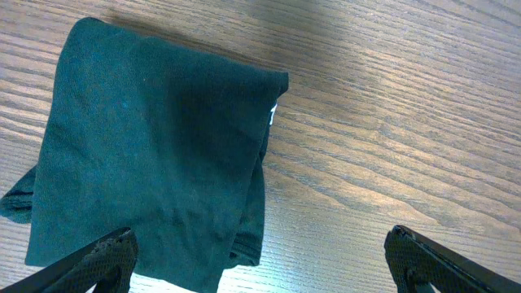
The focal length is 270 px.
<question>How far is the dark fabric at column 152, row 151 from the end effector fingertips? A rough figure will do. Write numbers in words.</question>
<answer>twelve centimetres</answer>
